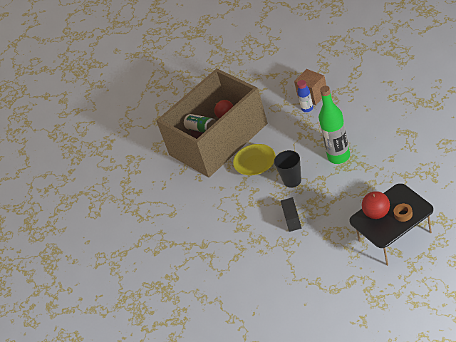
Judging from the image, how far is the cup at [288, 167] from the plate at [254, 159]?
Approx. 0.15 m
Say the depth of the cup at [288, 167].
Approx. 3.33 m
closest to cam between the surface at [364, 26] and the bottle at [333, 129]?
The bottle at [333, 129]
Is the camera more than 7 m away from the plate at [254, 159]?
Nope
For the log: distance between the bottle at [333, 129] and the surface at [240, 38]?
Approx. 0.83 m
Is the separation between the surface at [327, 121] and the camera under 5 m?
Yep
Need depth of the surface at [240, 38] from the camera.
Approx. 3.90 m
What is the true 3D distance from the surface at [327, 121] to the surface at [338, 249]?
Approx. 0.41 m
